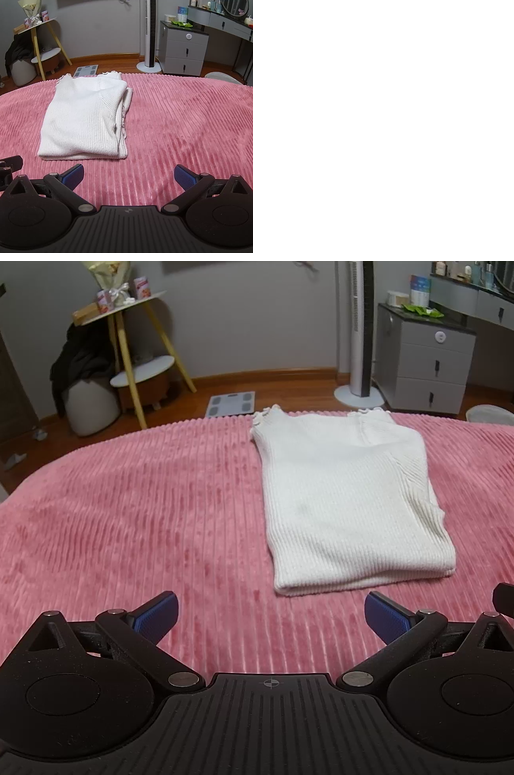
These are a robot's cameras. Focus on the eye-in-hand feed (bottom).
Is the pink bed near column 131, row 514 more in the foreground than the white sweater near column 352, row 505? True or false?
false
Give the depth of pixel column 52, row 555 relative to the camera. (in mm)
Around 356 millimeters.
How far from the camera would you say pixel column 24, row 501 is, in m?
The camera is 0.442 meters from pixel column 24, row 501.
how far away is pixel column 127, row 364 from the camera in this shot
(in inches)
About 48.4 inches from the camera.
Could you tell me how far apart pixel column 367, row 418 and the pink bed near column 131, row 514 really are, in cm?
35.3 centimeters
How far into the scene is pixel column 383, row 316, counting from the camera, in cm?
The camera is 111.2 centimeters from pixel column 383, row 316.
